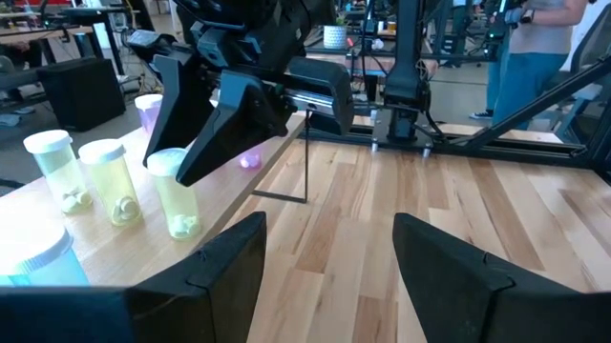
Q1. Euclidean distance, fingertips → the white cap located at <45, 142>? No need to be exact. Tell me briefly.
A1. Around 0.23 m, I'd say.

